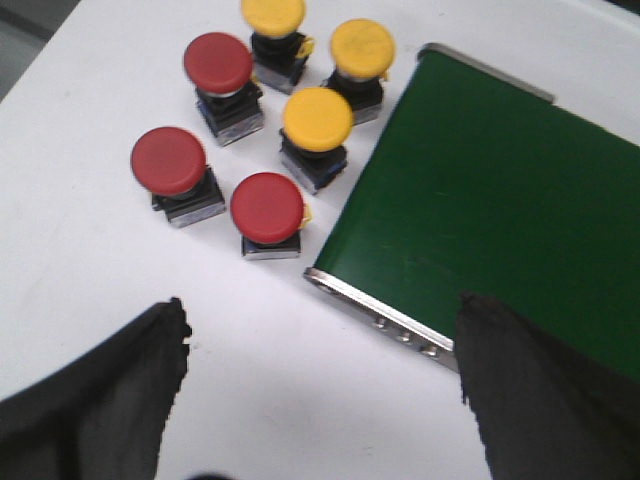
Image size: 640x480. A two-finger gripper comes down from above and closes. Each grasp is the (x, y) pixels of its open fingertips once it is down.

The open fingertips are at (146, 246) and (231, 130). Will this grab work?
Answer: Yes

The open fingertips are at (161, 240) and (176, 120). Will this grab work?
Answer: Yes

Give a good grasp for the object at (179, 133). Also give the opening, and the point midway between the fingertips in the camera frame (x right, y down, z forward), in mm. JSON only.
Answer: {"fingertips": [[130, 205], [226, 153]], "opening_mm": 61, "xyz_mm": [-81, -22, 281]}

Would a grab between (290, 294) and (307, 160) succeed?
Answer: No

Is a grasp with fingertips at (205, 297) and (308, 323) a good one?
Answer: No

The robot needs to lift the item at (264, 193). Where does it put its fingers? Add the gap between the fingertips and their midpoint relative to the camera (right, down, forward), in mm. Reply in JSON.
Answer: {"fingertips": [[215, 227], [322, 213]], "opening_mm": 61, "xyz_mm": [-29, 2, 277]}

